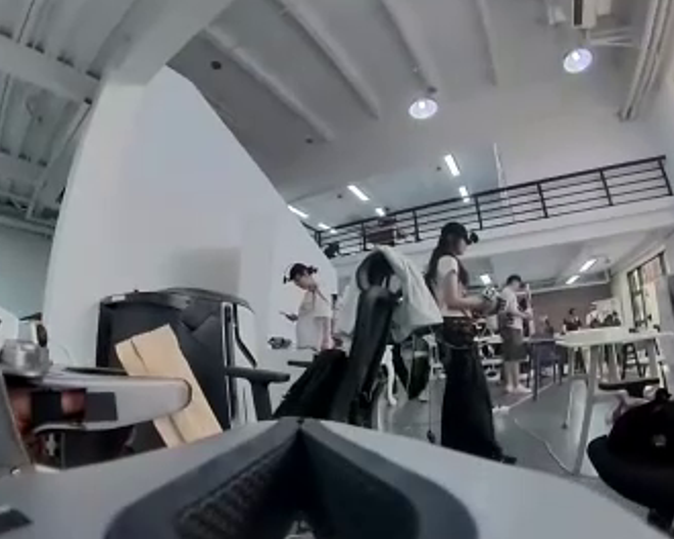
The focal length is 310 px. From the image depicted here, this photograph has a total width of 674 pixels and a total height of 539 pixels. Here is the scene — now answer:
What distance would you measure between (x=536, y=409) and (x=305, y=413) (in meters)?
3.061

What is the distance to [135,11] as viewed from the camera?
48.62 inches

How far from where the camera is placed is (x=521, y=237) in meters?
5.022

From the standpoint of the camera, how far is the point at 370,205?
321.35 inches

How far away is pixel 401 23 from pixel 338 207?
4708mm

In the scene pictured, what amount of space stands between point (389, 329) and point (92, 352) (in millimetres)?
1354

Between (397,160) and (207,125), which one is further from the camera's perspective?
(397,160)

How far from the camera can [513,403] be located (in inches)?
127.31

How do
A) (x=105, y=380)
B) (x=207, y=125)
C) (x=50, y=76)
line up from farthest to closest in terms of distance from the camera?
(x=207, y=125)
(x=50, y=76)
(x=105, y=380)

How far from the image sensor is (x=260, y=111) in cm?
606.7

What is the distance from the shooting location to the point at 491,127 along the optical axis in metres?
5.588

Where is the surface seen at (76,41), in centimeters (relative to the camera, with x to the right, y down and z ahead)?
(-163.1, -149.4, 129.3)

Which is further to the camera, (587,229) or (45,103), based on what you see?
(587,229)

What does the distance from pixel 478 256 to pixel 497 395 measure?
2.550 metres

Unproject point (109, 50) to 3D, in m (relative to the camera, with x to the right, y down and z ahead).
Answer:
(-1.451, -1.462, 1.437)

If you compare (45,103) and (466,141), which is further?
(466,141)

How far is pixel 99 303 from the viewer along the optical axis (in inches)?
48.70

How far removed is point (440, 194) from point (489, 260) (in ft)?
8.048

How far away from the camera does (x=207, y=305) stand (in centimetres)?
128.3

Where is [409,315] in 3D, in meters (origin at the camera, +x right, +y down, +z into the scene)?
(0.260, 0.163, 1.089)

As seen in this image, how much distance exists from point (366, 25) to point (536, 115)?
3548 millimetres

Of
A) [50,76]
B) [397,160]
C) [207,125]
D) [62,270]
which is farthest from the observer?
[397,160]

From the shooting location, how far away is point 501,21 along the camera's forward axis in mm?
4039
